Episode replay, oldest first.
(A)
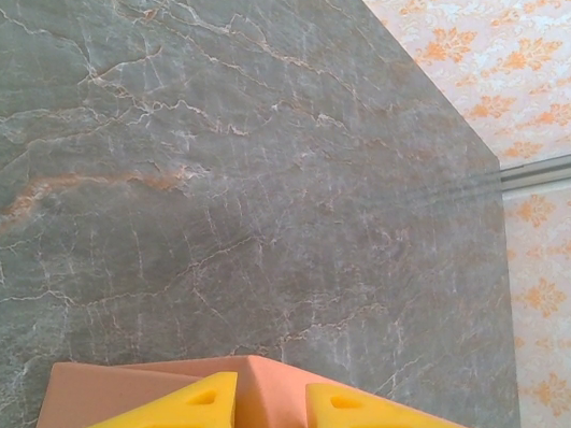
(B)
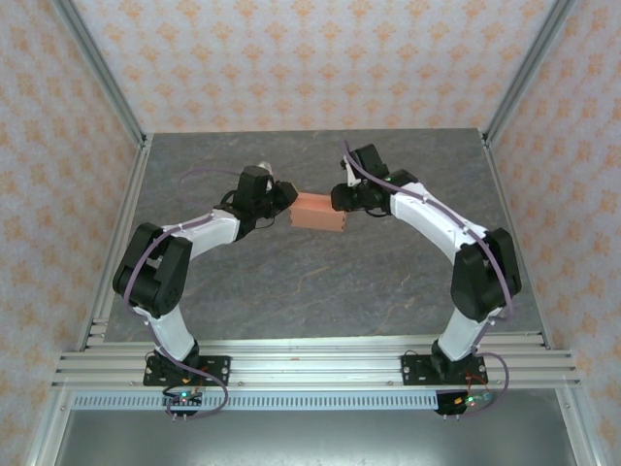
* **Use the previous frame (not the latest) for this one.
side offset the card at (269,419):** left: 0.1cm
